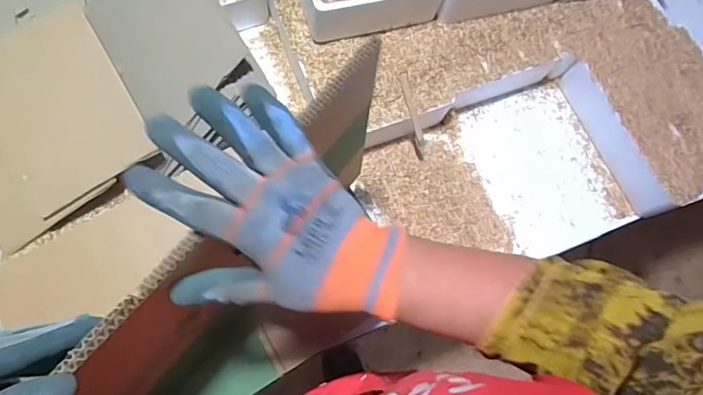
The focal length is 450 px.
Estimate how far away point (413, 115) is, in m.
0.610
